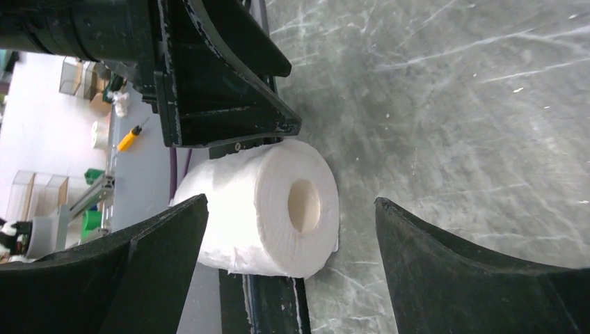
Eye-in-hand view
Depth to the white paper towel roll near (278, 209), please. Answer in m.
0.210 meters

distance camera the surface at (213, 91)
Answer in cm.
17.6 centimeters

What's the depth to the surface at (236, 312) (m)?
0.326 meters

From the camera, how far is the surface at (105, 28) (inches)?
6.6 inches

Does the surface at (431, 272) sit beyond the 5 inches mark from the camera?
no

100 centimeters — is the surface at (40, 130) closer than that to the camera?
no

